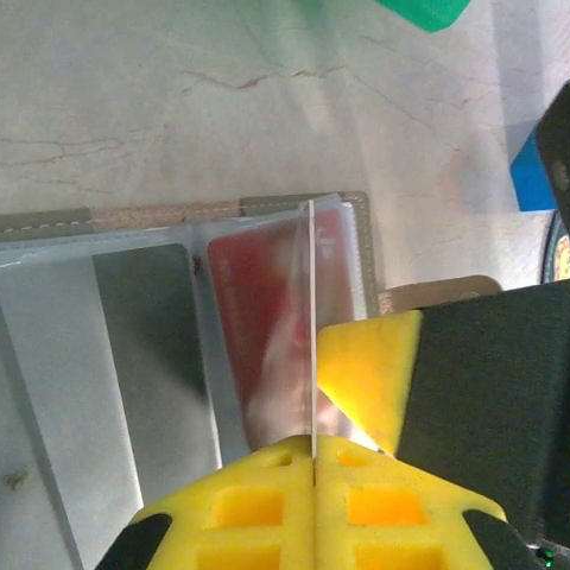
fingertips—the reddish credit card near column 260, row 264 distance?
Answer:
60 mm
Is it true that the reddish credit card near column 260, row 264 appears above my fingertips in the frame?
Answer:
yes
